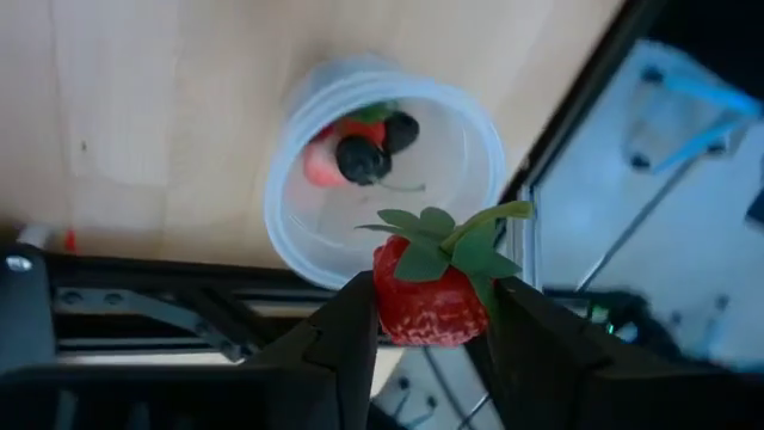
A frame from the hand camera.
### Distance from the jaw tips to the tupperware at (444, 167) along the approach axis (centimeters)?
Approximately 17.8 centimeters.

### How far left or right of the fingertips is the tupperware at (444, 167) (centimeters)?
From here, 3.2 centimeters right.

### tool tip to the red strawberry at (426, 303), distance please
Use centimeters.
Close to 2.0 centimeters.

